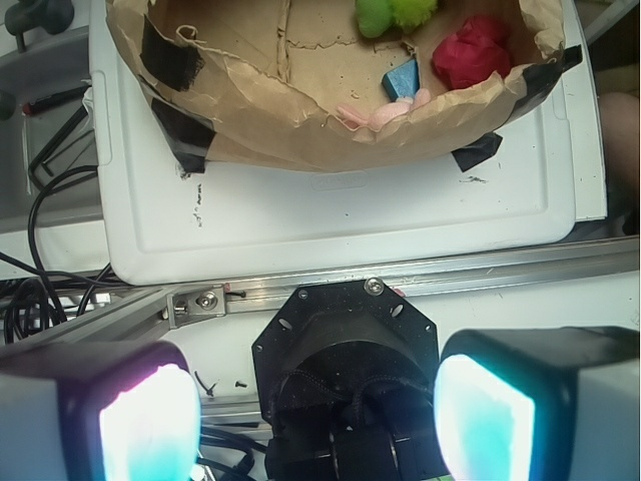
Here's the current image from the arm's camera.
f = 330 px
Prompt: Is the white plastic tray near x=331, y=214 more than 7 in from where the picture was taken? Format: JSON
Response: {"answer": true}

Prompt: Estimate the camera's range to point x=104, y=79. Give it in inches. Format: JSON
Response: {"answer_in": 11.2}

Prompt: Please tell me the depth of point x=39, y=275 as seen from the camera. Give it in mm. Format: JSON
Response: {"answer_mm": 310}

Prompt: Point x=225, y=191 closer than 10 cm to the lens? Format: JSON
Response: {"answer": false}

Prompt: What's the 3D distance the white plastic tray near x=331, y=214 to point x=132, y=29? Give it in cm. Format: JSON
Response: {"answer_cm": 18.6}

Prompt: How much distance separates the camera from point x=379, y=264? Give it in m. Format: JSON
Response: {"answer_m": 0.284}

